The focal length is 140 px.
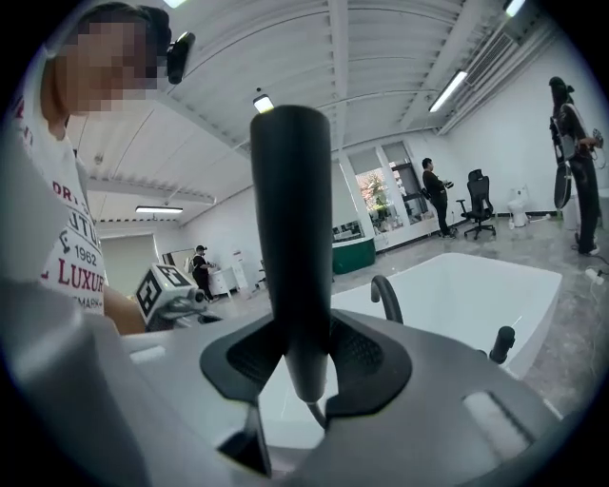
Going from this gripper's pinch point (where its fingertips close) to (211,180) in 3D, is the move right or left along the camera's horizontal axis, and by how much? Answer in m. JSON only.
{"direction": "left", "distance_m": 2.218}

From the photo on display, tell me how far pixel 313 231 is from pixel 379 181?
3.759m

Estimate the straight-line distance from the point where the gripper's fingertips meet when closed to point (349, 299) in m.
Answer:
0.794

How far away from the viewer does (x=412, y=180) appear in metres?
3.046

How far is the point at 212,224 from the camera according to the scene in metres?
3.848

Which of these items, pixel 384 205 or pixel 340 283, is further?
pixel 384 205

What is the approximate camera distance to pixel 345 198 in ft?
11.028

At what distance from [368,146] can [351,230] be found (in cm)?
217.1

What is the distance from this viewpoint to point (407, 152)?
9.470 feet

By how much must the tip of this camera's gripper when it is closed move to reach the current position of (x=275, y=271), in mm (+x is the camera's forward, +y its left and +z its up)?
(-42, 9, 38)

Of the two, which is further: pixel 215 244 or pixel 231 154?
pixel 215 244

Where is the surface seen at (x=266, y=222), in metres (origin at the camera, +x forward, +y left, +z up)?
(0.061, 0.019, 0.008)

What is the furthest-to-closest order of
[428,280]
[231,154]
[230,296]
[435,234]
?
1. [230,296]
2. [435,234]
3. [231,154]
4. [428,280]

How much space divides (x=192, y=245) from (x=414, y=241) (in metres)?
6.573

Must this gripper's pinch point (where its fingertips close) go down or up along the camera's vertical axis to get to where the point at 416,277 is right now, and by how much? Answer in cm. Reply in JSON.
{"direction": "down", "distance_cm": 18.1}

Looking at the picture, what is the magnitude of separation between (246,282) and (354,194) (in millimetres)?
3468

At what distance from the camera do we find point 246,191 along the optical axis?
11.818 ft

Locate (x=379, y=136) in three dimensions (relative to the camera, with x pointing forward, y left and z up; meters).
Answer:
(2.869, -1.710, 2.533)

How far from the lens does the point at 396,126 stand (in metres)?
2.613

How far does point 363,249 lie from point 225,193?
151.70 inches

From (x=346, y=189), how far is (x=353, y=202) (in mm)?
349

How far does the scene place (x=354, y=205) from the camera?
131.90 inches

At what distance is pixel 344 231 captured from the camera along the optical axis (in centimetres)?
349.6

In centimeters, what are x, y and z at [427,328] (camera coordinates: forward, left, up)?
(66.0, -74.5, -56.5)

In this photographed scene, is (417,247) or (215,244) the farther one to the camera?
(215,244)

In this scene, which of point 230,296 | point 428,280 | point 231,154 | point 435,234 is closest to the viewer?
point 428,280

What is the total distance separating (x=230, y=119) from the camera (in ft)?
4.905
